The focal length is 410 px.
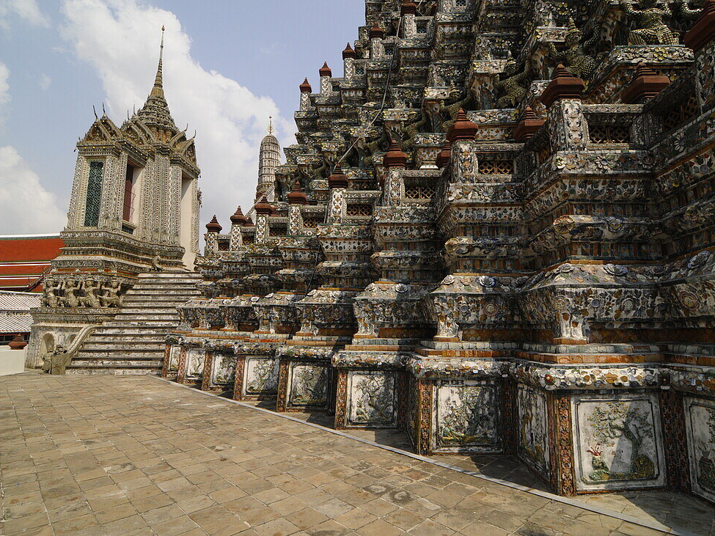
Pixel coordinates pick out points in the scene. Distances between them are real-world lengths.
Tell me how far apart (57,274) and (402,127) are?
1758 cm

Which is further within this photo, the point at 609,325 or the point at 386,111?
the point at 386,111

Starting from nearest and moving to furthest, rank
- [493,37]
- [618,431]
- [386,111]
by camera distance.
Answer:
[618,431], [493,37], [386,111]

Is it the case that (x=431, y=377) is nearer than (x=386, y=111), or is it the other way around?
(x=431, y=377)

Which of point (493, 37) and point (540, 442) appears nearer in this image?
point (540, 442)

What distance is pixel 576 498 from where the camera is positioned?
158 inches

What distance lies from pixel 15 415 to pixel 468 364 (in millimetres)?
9265

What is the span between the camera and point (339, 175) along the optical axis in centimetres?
868

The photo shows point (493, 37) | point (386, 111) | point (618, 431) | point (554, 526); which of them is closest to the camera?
point (554, 526)

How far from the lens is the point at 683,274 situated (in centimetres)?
408

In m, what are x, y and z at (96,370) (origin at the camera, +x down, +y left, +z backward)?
(3.85, 9.80, -15.49)

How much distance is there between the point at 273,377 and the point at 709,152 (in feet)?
28.9

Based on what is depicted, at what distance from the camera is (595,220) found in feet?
15.4

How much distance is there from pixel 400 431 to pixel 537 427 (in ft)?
8.22

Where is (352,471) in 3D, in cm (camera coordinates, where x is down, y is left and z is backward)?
(244, 6, -491)

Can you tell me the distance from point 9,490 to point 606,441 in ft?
21.2

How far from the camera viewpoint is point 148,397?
10.2m

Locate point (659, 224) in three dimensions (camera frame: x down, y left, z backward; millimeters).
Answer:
(-493, -3439, -4629)

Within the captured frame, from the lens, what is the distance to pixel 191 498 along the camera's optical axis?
4241 millimetres

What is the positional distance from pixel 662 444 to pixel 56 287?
2253cm

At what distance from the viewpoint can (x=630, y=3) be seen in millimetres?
6890

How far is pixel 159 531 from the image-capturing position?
3.58 m

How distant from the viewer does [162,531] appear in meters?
3.57
